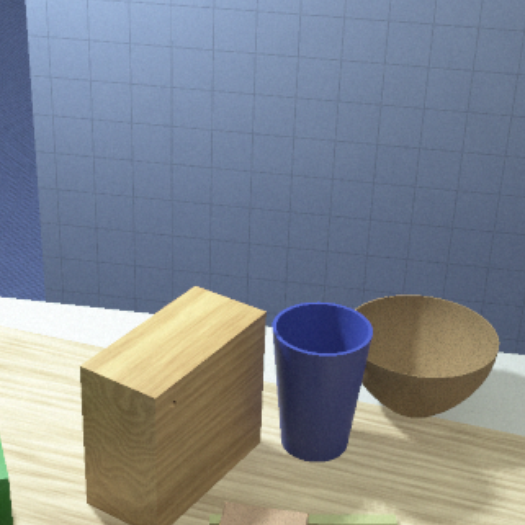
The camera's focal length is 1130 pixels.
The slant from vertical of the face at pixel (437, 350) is 36°.
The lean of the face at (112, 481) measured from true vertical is 0°.
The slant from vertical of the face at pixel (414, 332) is 28°.
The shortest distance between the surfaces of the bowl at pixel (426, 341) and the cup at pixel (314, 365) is 10 mm.
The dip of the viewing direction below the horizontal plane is 29°.
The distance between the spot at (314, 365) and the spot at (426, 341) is 197 mm.
